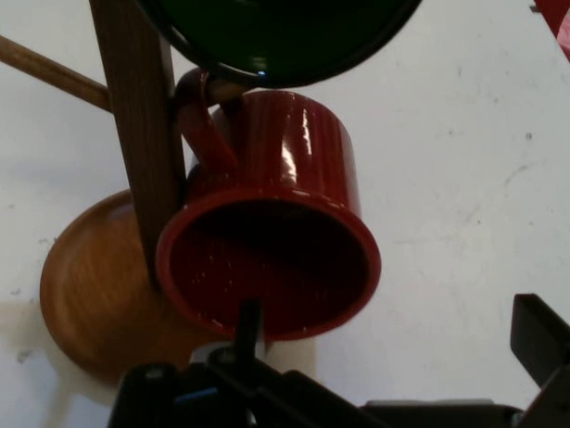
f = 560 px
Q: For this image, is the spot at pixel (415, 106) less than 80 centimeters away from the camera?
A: Yes.
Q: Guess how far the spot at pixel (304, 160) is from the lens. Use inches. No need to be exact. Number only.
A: 10
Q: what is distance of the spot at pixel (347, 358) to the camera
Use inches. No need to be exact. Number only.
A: 13
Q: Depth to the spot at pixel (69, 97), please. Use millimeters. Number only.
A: 473
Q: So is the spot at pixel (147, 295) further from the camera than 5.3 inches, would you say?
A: Yes.
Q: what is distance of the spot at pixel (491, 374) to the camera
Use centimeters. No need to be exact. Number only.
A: 32
